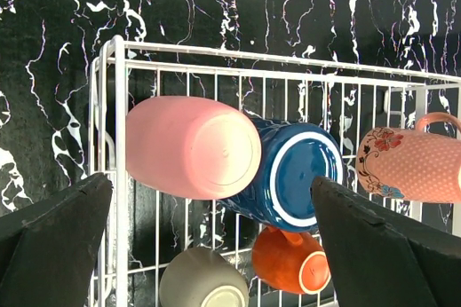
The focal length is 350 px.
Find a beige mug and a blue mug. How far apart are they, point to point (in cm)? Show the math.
Beige mug: pixel (202, 292), depth ≈ 25.7 cm
Blue mug: pixel (299, 151), depth ≈ 25.1 cm
Gap in the image plane ≈ 12.7 cm
Depth gap = 25.7 - 25.1 = 0.6 cm
Straight-line distance = sqrt(gap in the image plane^2 + depth gap^2) = sqrt(12.7^2 + 0.6^2) = 12.7 cm
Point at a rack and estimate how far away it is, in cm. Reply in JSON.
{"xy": [333, 95], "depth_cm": 43.7}
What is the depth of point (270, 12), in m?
0.389
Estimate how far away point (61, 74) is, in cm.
29.5
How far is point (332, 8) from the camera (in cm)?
43.1
